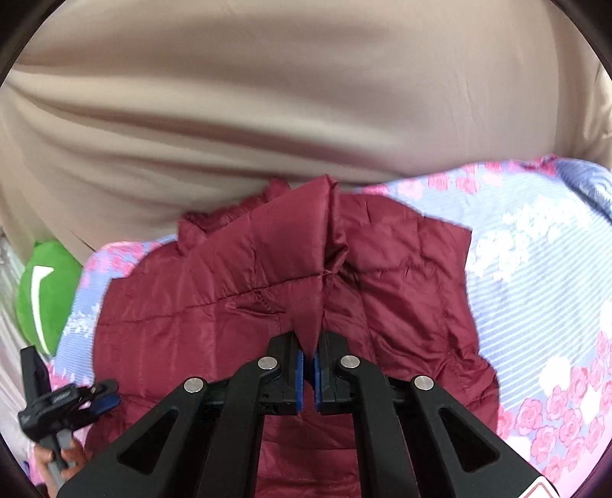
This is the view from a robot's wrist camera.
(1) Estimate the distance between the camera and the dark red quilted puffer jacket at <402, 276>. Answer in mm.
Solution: 157 mm
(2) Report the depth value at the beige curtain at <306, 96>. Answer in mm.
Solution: 202 mm
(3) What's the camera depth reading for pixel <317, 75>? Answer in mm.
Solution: 183 mm
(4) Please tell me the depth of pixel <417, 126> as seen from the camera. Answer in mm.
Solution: 222 mm
